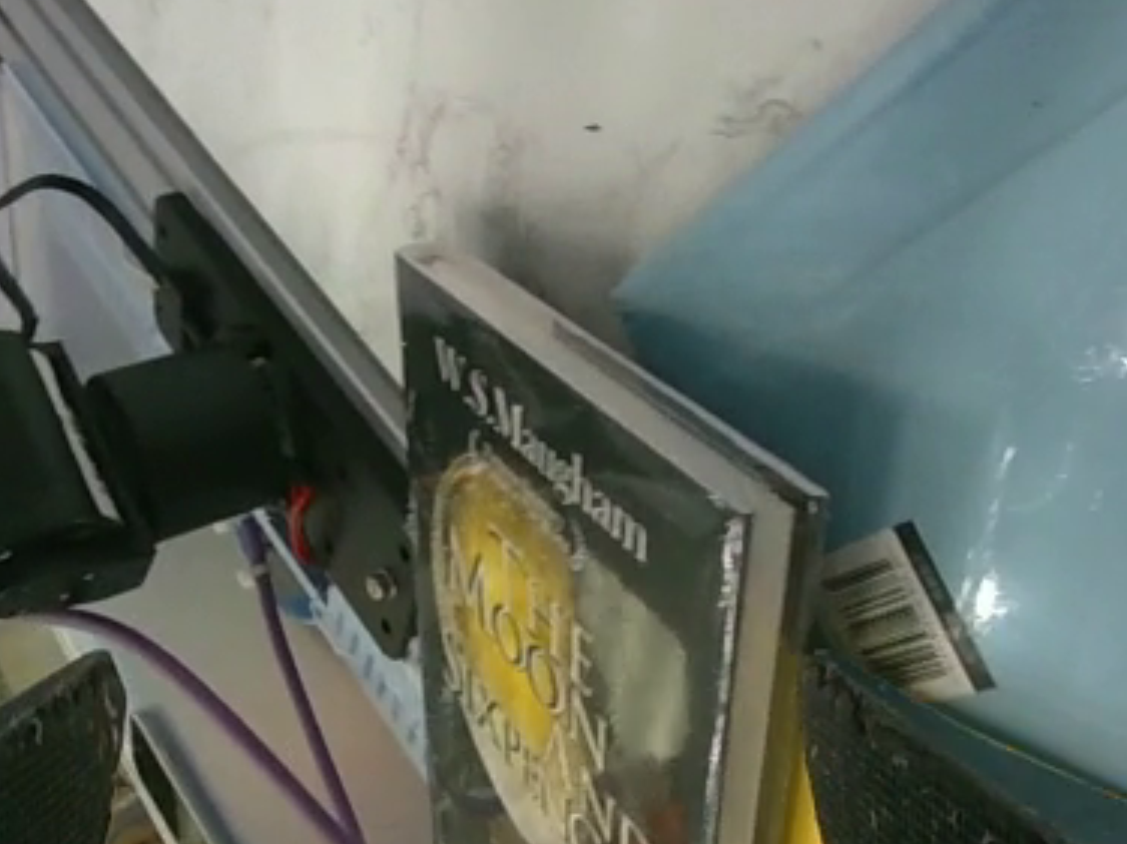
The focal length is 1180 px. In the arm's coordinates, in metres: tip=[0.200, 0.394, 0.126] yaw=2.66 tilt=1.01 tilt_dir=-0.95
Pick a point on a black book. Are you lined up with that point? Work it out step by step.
Black book: pixel (620, 554)
Going straight down, the gripper lands at: (841, 515)
Gap right in the picture ~ -0.041 m
Gap up in the picture ~ -0.023 m
Picture right, in the arm's axes = (cos(yaw), sin(yaw)) = (cos(2.66), sin(2.66)) = (-0.886, 0.463)
Picture up, in the arm's axes = (-sin(yaw), cos(yaw)) = (-0.463, -0.886)
Move = gap right * picture right + gap up * picture up = -0.041 * (-0.886, 0.463) + (-0.023) * (-0.463, -0.886) = (0.047, 0.001) m
Target = tip + move = (0.200, 0.394) + (0.047, 0.001) = (0.247, 0.395) m
Distance to move = sqrt(0.047**2 + 0.001**2) = 0.047 m
Lined up (within 0.02 m)? 0.047 >= 0.02, so no
